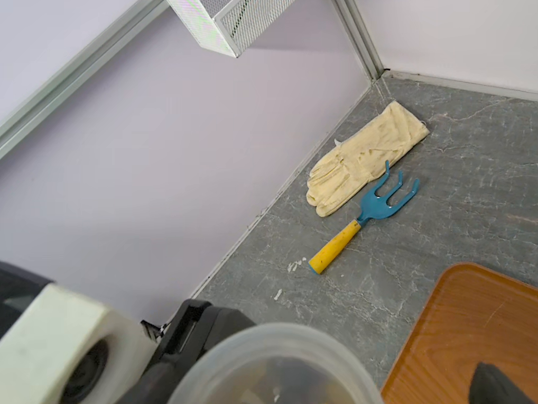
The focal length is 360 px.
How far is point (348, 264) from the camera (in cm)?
55.2
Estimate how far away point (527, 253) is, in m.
0.432
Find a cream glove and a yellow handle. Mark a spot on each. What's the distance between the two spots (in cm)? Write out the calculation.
Cream glove: at (351, 166), depth ≈ 66.2 cm
Yellow handle: at (343, 237), depth ≈ 57.0 cm
Gap in the image plane ≈ 11.2 cm
Depth gap = 66.2 − 57.0 = 9.2 cm
Straight-line distance = √(gap in the image plane² + depth gap²) = √(11.2² + 9.2²) = 14.5 cm
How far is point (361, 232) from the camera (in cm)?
57.5
